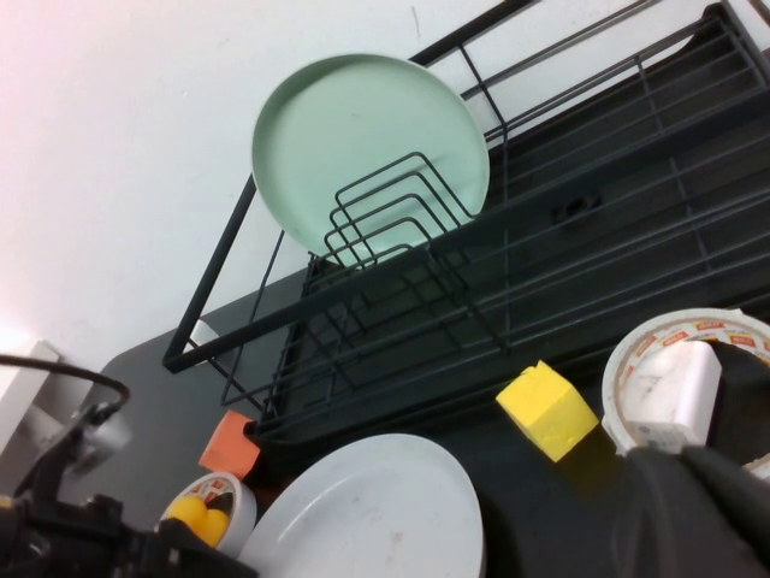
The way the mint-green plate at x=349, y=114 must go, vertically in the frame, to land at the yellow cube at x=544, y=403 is down.
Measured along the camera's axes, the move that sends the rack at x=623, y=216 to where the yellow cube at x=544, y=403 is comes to 3.2 in to the left, 4.8 in down and 4.4 in back.
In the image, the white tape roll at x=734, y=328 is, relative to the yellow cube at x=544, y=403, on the right.
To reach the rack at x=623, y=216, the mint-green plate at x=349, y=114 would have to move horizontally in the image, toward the right.
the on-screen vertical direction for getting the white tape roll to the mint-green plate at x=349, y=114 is up
